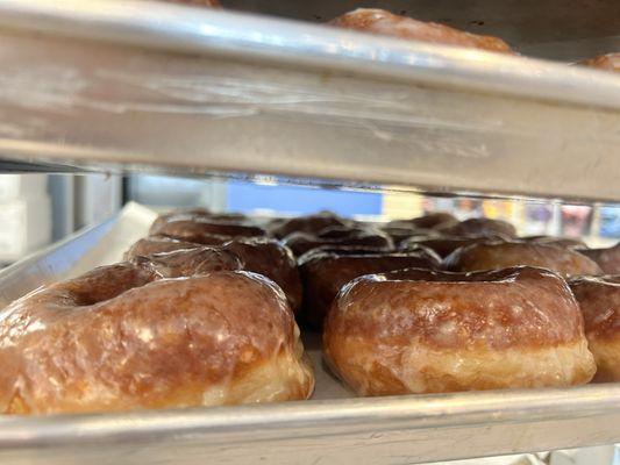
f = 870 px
Q: Tell me whether the glazed donut near [456, 333] is closer to the camera than pixel [122, 51].
A: no
Q: What is the distance between the camera and the donut on upper shelf near [415, 29]? Report lengths in cm.
A: 32.5
Q: Using depth, how far is the glazed donut near [456, 333] from the donut on upper shelf near [415, 29]? Report lengths in cm.
A: 12.1
Q: What depth would a depth sensor at the camera report for pixel [190, 393]? Report lengths in cm.
A: 32.9
Q: Work out how far pixel [619, 116] is from the camera's viewpoint. Report lengths in cm.
A: 30.9
Q: What's the depth to pixel [456, 326]? Report lengths in cm.
A: 35.1
Q: What is the distance between pixel [456, 326] and pixel [619, 116], measured point to point? Report lengths in cm.
A: 10.3
